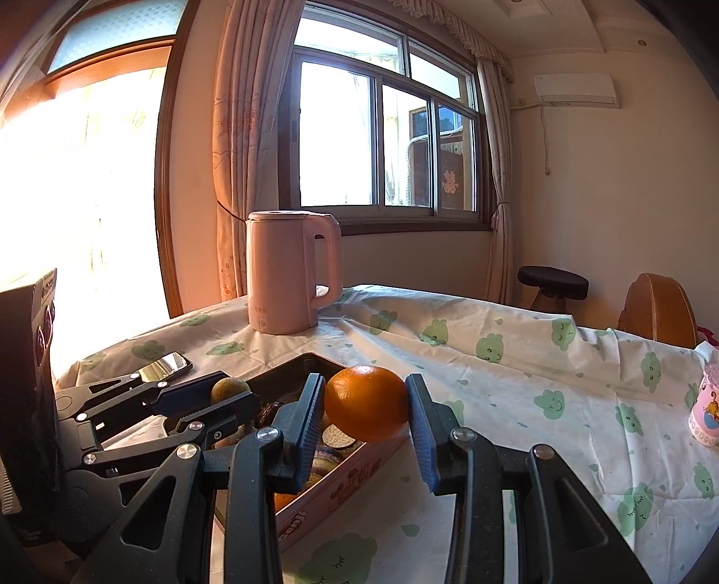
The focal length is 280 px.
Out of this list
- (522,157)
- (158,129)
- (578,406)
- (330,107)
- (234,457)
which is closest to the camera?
(234,457)

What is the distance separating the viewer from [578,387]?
28.9 cm

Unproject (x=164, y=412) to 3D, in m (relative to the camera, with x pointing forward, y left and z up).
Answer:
(0.127, 0.120, -0.062)

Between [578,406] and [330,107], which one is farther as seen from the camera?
[330,107]

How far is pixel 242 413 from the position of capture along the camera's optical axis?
0.139 metres

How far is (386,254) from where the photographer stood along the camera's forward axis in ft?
5.108

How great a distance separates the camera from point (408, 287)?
172.8cm

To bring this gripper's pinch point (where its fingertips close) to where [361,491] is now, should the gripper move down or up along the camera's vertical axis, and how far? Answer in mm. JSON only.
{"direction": "down", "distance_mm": 113}

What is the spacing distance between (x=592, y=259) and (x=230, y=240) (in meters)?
2.540

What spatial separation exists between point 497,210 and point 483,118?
2.762 ft

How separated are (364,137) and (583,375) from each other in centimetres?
156.4

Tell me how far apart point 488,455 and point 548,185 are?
8.701 ft

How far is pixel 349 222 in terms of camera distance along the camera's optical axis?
1.367 m

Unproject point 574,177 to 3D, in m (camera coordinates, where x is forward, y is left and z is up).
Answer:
(1.619, -1.802, 1.120)

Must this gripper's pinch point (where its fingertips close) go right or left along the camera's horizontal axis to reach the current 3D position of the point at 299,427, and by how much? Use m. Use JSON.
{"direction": "left", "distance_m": 0.021}

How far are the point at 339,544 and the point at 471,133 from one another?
2.572m

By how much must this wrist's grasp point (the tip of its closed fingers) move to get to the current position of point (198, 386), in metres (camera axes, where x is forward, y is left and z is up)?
(0.018, 0.105, -0.012)

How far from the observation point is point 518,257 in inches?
89.48

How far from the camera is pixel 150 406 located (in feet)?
0.396

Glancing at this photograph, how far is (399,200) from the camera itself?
65.12 inches

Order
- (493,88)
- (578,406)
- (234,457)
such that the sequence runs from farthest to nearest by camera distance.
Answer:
(493,88), (578,406), (234,457)

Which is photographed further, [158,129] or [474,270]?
[474,270]

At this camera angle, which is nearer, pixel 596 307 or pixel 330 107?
pixel 330 107

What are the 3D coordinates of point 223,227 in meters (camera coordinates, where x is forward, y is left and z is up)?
(0.941, 0.542, 0.320)

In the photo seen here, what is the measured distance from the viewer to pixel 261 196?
3.308 ft

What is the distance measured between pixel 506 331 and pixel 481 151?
7.232 feet

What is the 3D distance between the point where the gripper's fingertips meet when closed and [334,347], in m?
0.307
